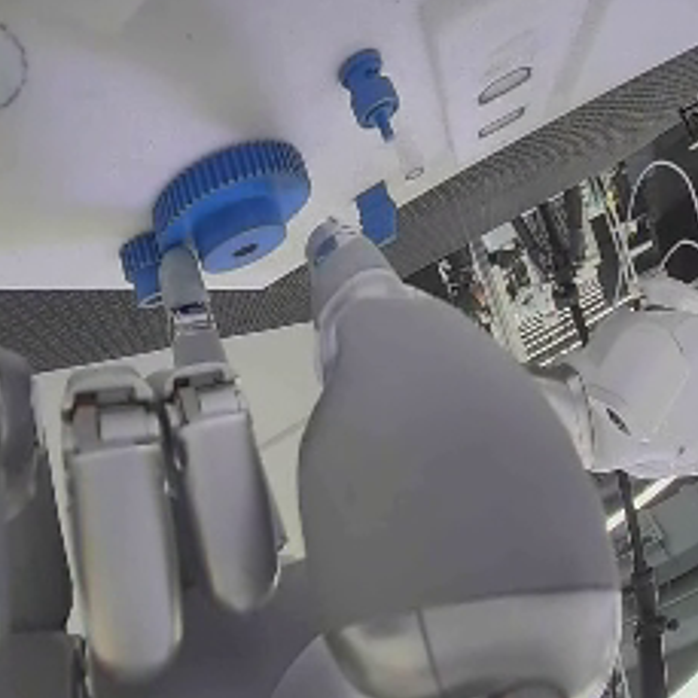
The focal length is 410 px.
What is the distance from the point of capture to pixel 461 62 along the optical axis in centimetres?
12.4

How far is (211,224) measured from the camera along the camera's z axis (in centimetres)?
12.9

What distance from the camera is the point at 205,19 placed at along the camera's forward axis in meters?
0.07

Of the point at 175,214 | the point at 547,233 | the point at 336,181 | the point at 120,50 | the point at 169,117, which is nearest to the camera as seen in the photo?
the point at 120,50

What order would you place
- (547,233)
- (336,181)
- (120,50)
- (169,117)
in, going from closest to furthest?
(120,50) → (169,117) → (336,181) → (547,233)

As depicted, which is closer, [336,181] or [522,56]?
[522,56]

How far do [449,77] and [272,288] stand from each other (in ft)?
0.72

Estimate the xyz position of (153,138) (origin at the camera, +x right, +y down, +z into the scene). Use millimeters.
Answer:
(-52, -46, 98)

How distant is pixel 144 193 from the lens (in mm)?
119

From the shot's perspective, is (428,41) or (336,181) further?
(336,181)

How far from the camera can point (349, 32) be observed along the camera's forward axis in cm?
9.6

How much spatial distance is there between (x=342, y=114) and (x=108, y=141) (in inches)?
3.09

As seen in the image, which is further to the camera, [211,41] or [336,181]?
[336,181]

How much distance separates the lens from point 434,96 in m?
0.14

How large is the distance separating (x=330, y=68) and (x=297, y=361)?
1.26m

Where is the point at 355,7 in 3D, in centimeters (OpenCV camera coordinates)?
(0.3, -6.7, 8.8)

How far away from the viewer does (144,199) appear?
0.403 ft

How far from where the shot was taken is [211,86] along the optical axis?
3.63 inches

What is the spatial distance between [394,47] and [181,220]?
0.08 metres

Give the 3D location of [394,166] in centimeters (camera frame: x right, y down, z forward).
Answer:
(2.4, -7.2, 19.7)

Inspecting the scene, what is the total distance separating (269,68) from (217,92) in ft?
0.05

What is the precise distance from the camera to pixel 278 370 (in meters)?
1.30

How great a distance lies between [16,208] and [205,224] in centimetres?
6.1
